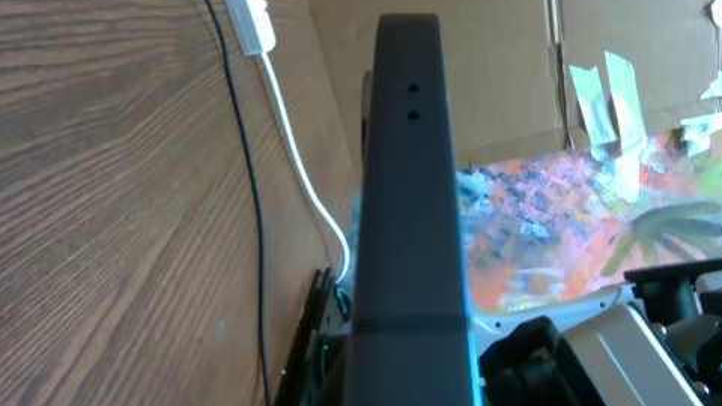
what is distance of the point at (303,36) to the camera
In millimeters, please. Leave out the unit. 804
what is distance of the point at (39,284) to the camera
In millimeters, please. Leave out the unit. 248
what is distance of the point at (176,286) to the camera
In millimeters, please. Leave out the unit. 354
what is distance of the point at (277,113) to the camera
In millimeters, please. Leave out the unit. 612
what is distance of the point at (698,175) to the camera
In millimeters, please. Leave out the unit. 995
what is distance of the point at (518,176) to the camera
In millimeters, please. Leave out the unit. 1030
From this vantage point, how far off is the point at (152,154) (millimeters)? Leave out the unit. 352
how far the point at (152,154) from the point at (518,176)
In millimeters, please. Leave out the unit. 833
